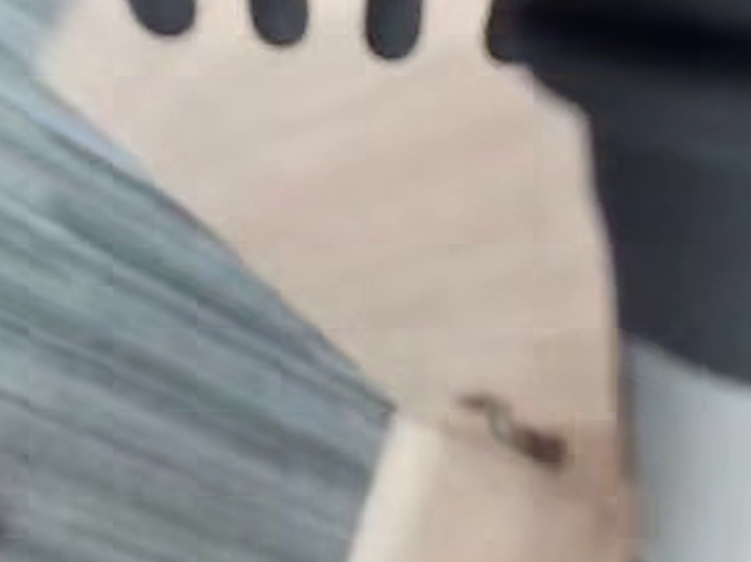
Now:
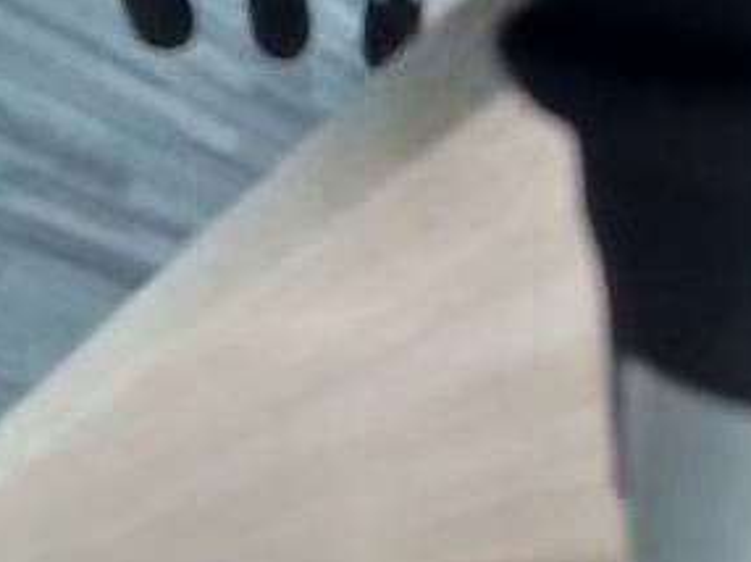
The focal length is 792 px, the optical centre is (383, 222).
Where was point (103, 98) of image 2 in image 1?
out of view
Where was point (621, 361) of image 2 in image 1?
on the gripper
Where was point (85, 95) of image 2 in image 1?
out of view
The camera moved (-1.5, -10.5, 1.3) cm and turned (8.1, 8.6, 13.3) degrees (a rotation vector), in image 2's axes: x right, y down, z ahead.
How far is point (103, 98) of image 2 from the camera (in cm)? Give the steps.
Match in image 1: out of view, so can't triangulate
Depth by eye ≈ 83.3 cm
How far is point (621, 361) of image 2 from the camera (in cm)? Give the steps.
Match in image 1: it moves with the camera, so can't triangulate
Depth by eye ≈ 7.4 cm
